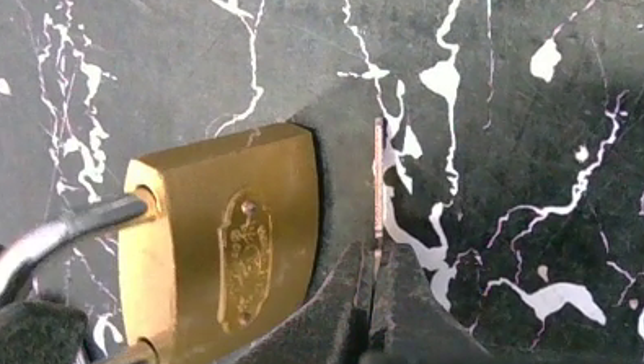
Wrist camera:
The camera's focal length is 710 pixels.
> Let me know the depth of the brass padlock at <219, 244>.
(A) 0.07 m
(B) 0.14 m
(B)
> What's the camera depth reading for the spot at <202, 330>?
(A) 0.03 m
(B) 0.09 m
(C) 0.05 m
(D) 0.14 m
(D)
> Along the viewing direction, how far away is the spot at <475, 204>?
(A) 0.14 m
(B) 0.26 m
(A)
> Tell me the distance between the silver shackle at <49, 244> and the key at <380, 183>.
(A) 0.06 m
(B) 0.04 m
(A)
